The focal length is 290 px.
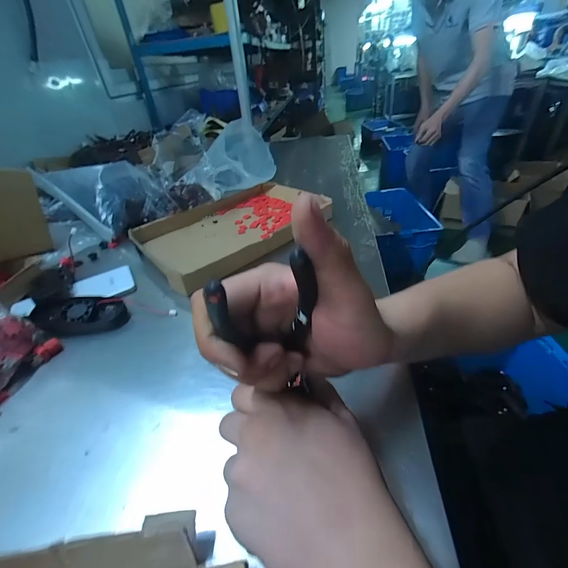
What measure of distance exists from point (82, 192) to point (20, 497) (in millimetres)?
530

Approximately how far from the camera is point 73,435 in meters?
0.312

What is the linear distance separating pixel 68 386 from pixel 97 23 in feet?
4.452

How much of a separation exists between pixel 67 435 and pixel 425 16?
199.1cm

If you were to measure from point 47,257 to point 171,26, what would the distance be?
3.456ft

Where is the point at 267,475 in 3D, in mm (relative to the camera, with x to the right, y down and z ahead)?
(-9, 100, 151)

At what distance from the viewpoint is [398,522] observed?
0.142 meters

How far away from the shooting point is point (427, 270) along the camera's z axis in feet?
5.426

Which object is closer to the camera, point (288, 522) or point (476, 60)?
point (288, 522)

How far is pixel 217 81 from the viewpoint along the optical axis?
1464 mm

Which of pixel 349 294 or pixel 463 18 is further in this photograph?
pixel 463 18

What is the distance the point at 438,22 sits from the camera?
53.82 inches

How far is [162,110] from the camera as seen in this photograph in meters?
1.348

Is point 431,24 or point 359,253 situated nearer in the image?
point 359,253

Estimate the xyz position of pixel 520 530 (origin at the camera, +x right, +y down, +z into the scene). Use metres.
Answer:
(0.311, 0.324, 0.381)

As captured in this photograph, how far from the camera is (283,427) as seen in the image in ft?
0.559

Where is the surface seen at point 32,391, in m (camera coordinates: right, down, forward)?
(-0.275, 0.118, 0.318)

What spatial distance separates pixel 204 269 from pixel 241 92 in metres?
1.260

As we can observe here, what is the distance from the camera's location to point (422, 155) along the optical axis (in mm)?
2124

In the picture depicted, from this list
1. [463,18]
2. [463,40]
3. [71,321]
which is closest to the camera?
[71,321]

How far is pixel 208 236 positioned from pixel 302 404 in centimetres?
41.9

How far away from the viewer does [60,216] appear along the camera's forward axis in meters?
0.643

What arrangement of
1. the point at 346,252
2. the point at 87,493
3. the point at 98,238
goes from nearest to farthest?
the point at 346,252 < the point at 87,493 < the point at 98,238
